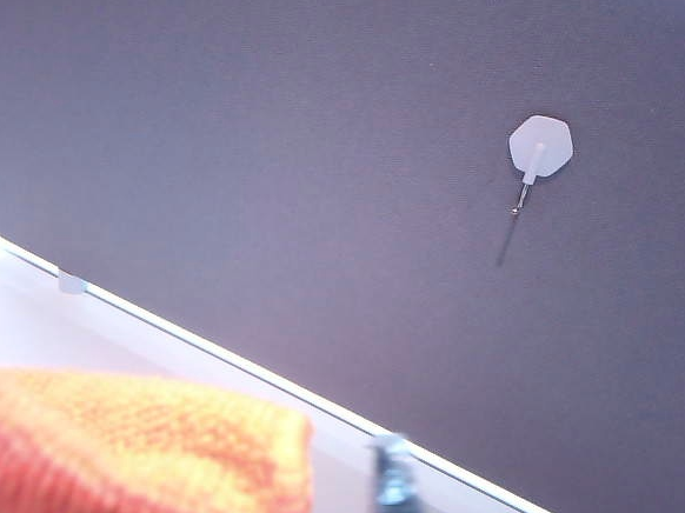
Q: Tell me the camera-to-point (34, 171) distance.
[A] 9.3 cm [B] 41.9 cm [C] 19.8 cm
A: [B] 41.9 cm
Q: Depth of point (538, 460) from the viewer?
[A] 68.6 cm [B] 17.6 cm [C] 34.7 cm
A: [C] 34.7 cm
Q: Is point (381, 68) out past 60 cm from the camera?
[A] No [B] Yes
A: [A] No
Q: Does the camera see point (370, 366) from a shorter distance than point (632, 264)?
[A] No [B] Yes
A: [A] No
